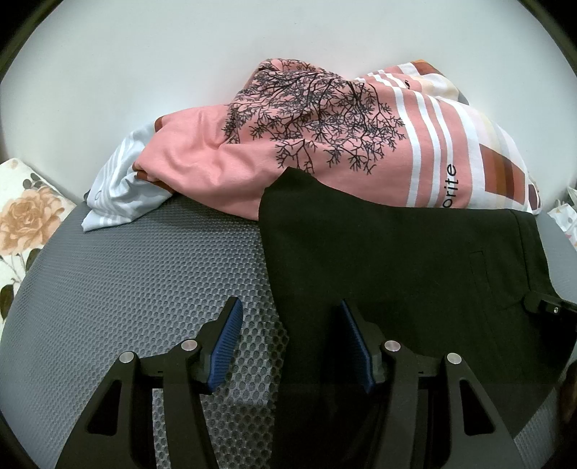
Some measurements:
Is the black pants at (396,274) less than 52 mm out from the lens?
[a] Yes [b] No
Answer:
[b]
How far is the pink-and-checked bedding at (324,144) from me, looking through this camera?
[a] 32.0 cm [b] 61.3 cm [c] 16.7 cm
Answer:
[c]
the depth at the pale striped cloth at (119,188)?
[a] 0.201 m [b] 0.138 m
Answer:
[a]
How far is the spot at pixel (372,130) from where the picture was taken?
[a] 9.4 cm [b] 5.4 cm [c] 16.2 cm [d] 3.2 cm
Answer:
[c]
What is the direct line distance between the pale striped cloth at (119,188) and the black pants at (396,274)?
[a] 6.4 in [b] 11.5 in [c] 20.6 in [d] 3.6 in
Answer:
[b]
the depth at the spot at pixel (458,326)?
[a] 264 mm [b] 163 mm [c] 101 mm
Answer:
[c]
